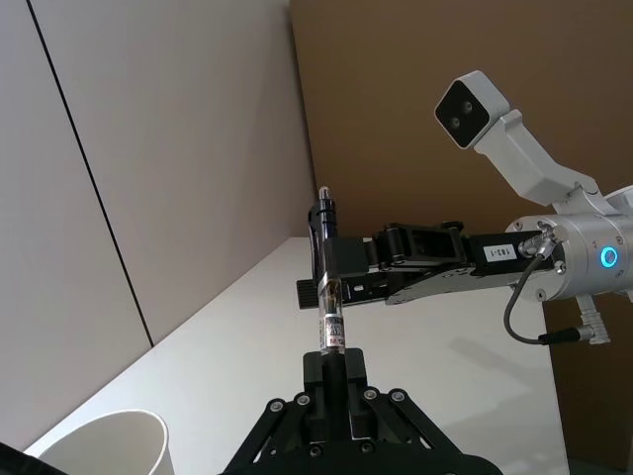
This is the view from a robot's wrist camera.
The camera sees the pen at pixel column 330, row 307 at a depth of 184 millimetres.
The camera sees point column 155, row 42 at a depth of 568 millimetres.
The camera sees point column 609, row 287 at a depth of 252 millimetres.
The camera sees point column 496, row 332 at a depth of 512 millimetres.
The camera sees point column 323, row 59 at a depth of 857 millimetres.
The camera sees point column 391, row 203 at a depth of 910 millimetres.
